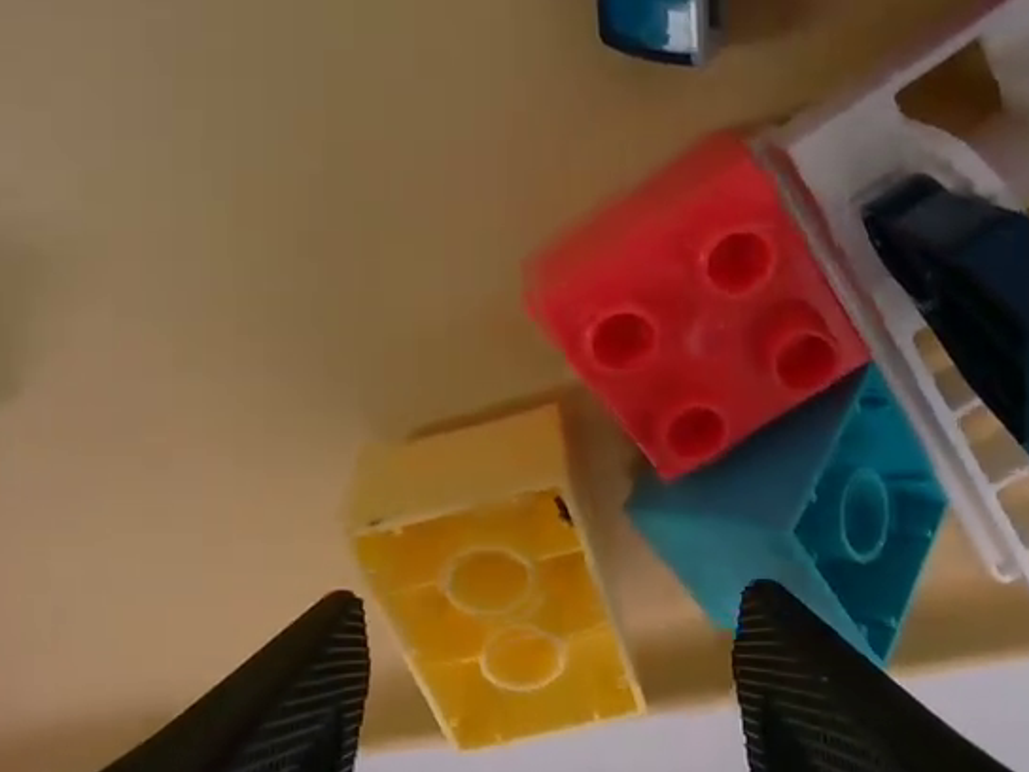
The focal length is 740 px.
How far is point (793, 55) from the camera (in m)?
0.098
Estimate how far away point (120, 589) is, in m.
0.132
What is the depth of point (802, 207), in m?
0.090
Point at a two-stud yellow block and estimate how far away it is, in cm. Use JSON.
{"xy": [500, 600], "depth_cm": 10.9}
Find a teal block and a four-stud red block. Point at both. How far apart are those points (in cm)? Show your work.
Teal block: at (848, 511), depth ≈ 10.5 cm
Four-stud red block: at (687, 316), depth ≈ 9.2 cm
Offset in the image plane ≈ 3.7 cm
Depth offset = 10.5 − 9.2 = 1.3 cm
Total distance = √(offset in the image plane² + depth offset²) = √(3.7² + 1.3²) = 3.9 cm
